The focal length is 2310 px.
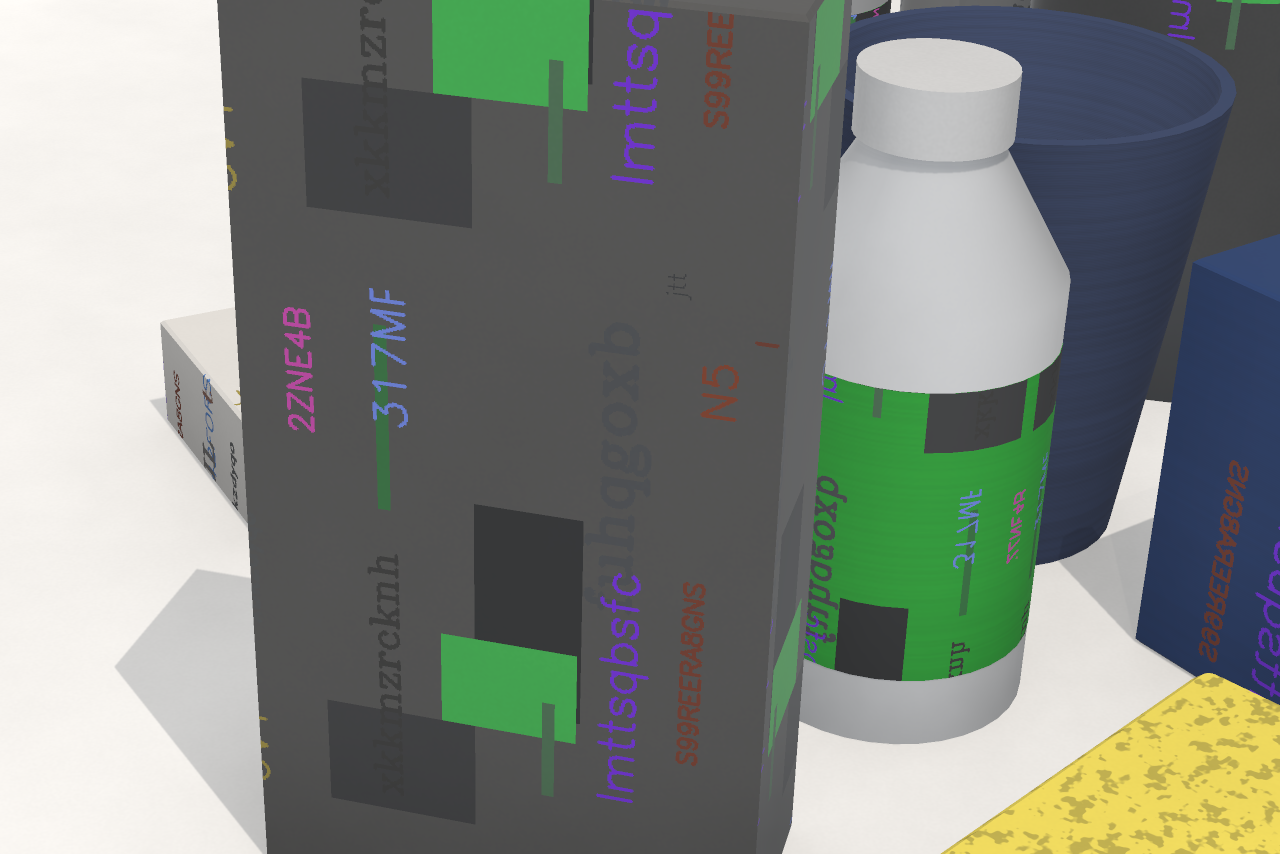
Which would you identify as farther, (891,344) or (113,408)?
(113,408)

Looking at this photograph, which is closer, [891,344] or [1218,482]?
[891,344]

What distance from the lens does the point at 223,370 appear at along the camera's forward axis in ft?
1.741

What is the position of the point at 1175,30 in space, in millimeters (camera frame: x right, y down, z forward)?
(127, -94, 549)

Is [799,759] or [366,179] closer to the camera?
[366,179]

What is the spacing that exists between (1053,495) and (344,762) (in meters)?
0.181

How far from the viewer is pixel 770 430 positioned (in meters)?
0.353

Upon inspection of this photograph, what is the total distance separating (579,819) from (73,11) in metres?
0.539

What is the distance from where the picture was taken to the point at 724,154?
0.334 m

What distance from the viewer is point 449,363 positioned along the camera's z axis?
36.2 centimetres

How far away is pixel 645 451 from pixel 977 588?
10.8cm

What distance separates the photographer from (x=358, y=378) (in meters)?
0.368

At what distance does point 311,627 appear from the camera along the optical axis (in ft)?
1.288

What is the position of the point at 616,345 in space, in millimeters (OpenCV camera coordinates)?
(-4, -12, 353)

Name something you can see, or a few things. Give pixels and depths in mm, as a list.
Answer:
- bottle [931,403]: 421 mm

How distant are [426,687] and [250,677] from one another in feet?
0.294

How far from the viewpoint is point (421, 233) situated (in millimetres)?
353

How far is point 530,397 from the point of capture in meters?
0.361
